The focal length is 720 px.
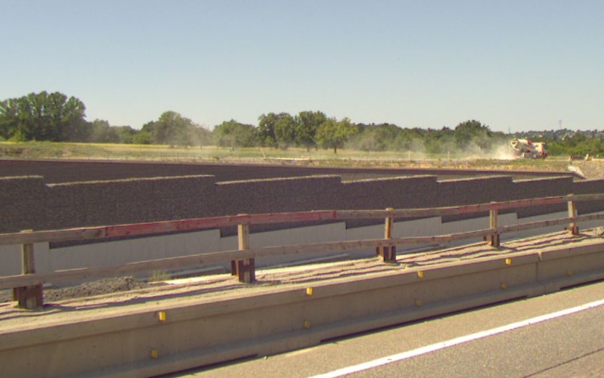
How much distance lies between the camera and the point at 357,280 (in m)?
12.5

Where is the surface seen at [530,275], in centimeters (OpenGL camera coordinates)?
(272, -98, -869)

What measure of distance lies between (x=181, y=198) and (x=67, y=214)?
6.52 m

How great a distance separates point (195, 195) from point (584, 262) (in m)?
32.6

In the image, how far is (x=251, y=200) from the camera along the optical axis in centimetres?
4326

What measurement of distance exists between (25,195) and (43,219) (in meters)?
1.50

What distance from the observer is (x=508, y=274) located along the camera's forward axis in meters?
8.35

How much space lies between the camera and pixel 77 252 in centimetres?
3595

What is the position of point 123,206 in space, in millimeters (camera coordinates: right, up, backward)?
(-9394, -865, -37847)

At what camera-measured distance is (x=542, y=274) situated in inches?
349

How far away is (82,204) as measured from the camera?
36.4 m

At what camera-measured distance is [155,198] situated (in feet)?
128

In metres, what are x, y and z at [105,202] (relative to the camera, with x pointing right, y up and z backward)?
(-10.16, -0.65, -37.19)

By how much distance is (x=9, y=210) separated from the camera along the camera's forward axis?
34077 millimetres

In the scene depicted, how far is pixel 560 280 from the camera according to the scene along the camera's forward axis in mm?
8969

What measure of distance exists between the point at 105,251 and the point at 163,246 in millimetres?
3371
